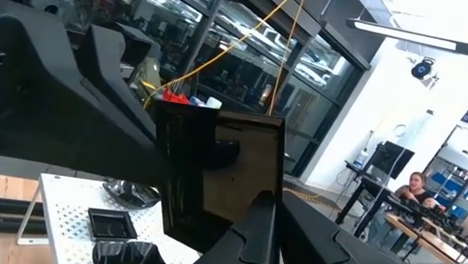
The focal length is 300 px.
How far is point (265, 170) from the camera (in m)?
0.105
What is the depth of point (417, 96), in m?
4.814
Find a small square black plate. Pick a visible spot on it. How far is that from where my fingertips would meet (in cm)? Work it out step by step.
Where the fingertips would meet: pixel (279, 200), depth ≈ 10.9 cm
Small square black plate: pixel (112, 228), depth ≈ 43.6 cm
Ahead = object depth - fingertip depth = 43.6 - 10.9 = 32.7 cm
Right of the fingertips ≈ -21.3 cm
Down from the fingertips ≈ 9.6 cm
Straight-line distance = sqrt(ahead^2 + right^2 + down^2) = sqrt(32.7^2 + (-21.3)^2 + 9.6^2) = 40.2 cm
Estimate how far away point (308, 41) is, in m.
4.336
